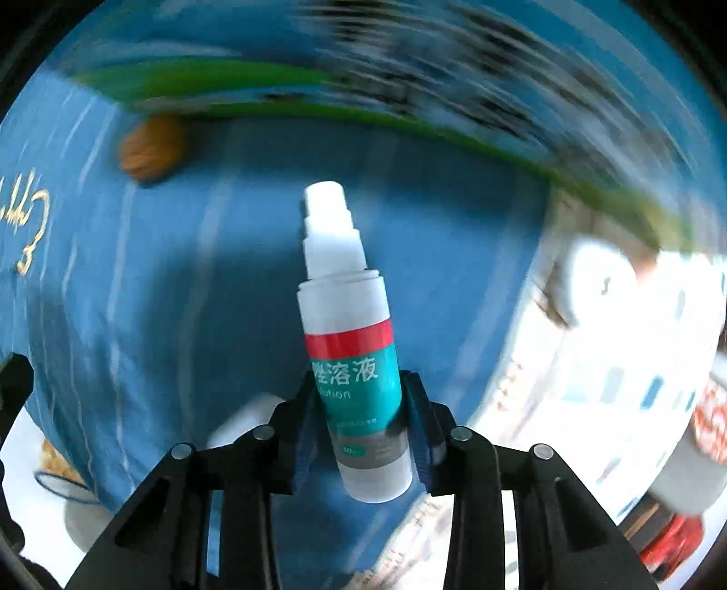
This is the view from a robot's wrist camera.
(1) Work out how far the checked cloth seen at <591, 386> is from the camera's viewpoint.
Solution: about 111 millimeters
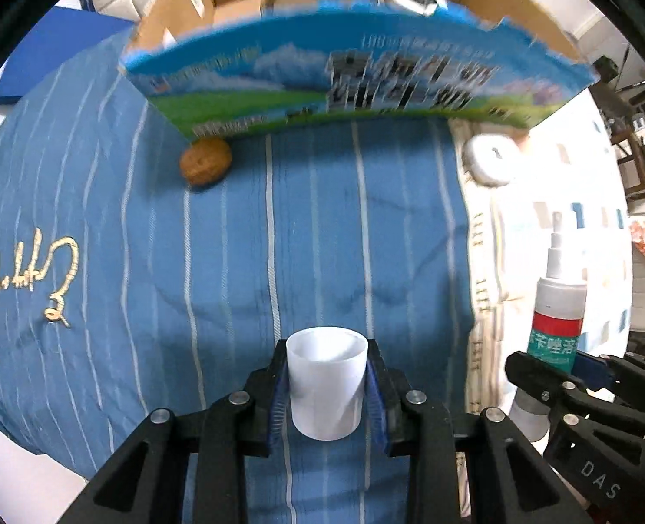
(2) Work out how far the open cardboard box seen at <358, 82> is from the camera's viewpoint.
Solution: about 130 millimeters
